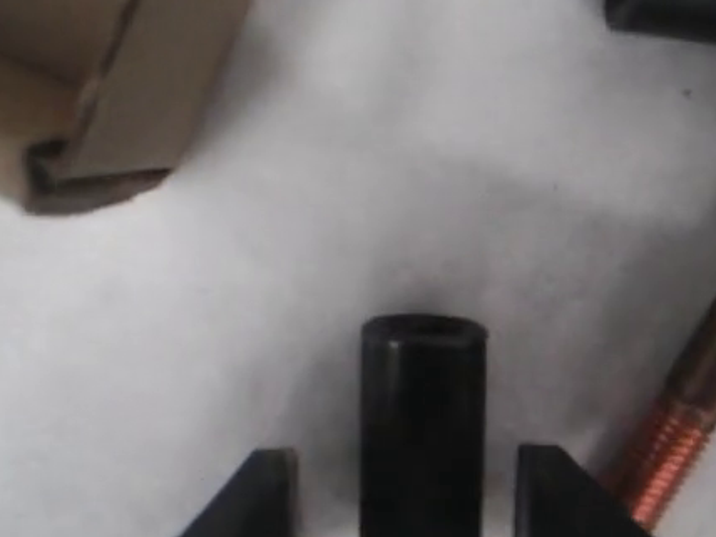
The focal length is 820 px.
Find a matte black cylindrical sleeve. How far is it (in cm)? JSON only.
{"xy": [422, 362], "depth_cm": 12.0}
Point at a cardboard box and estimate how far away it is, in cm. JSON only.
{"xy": [47, 47], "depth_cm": 12.8}
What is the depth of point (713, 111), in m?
0.134
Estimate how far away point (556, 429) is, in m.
0.139
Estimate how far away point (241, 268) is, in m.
0.132
